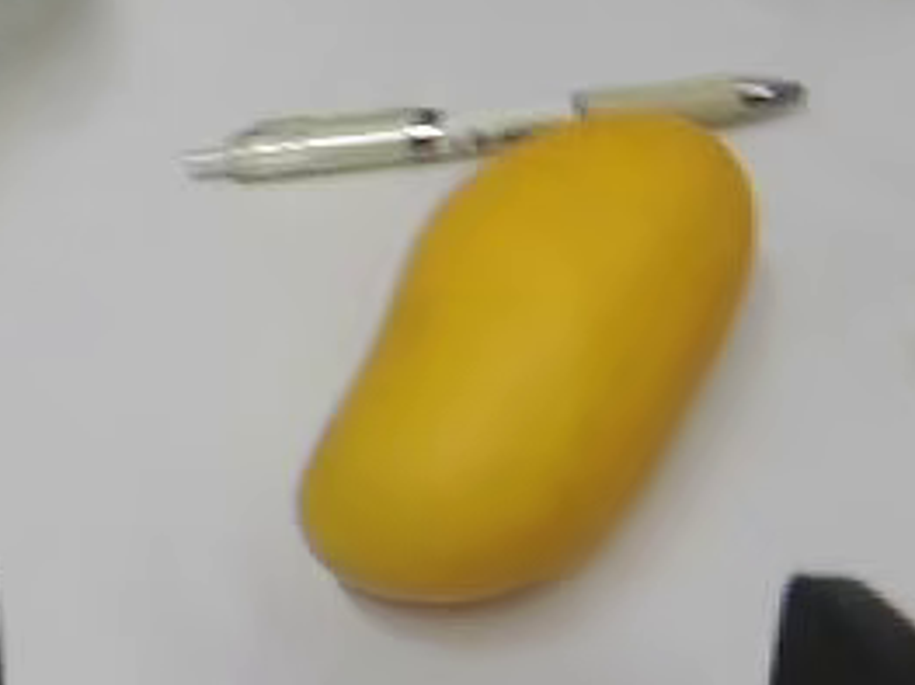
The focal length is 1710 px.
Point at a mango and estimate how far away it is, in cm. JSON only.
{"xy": [537, 356], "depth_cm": 32.3}
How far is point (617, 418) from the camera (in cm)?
32.1
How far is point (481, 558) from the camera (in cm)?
32.0
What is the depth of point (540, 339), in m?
0.324
